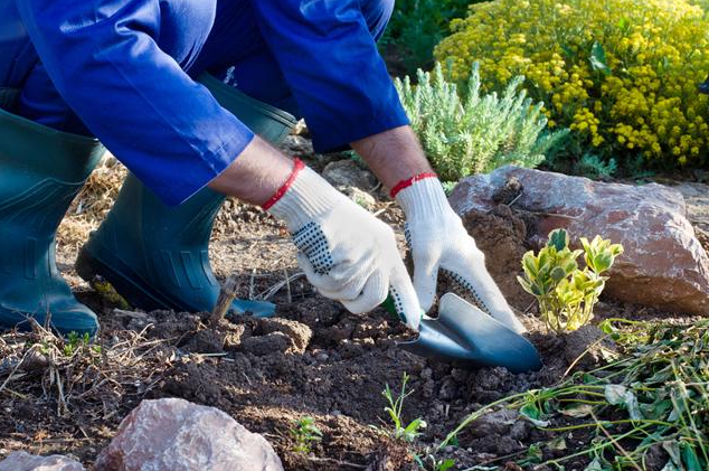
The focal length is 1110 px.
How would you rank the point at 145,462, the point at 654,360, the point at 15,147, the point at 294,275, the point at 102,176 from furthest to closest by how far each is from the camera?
the point at 102,176
the point at 294,275
the point at 15,147
the point at 654,360
the point at 145,462

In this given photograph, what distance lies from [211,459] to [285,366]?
528 millimetres

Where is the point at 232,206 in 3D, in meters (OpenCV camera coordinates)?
(-0.39, -0.09, 3.59)

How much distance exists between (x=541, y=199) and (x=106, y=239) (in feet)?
3.79

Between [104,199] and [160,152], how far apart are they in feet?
5.21

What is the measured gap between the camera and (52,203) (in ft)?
8.31

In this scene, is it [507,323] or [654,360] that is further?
[507,323]

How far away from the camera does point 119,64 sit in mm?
2081

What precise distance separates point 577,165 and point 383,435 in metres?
2.37

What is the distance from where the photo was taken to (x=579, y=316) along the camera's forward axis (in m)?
2.53

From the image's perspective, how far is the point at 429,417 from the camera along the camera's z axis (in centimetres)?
210

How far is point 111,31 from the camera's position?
2088 mm

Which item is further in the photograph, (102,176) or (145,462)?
(102,176)

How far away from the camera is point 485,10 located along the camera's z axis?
178 inches

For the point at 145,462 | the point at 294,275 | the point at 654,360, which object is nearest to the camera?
the point at 145,462

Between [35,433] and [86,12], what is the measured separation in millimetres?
782

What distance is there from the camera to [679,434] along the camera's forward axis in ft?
6.14

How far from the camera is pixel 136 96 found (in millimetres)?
2085

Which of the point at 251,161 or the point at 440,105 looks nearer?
the point at 251,161

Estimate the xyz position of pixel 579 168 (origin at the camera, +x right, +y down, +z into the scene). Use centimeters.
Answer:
(83, -25, 406)

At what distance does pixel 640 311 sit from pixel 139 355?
1.32 meters

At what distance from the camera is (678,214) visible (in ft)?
9.64

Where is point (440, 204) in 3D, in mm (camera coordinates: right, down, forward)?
(189, -69, 2452)
